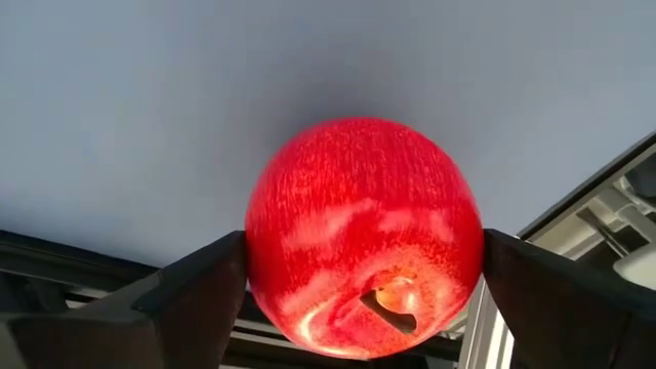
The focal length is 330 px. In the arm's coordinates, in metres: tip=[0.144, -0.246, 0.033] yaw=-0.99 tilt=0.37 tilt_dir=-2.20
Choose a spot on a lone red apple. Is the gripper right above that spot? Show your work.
Lone red apple: at (365, 238)
Going straight down, the gripper lands at: (361, 245)
Offset right in the picture ≈ -0.004 m
Offset up in the picture ≈ 0.024 m
Picture right, in the arm's axes = (cos(yaw), sin(yaw)) = (cos(-0.99), sin(-0.99)) = (0.549, -0.836)
Picture up, in the arm's axes = (-sin(yaw), cos(yaw)) = (0.836, 0.549)
Move = offset right × picture right + offset up × picture up = -0.004 × (0.549, -0.836) + 0.024 × (0.836, 0.549) = (0.018, 0.017) m
Target = tip + move = (0.144, -0.246) + (0.018, 0.017) = (0.162, -0.229) m
Distance to move = √(0.018² + 0.017²) = 0.025 m
Lined up (within 0.02 m)? 0.025 ≥ 0.02, so no
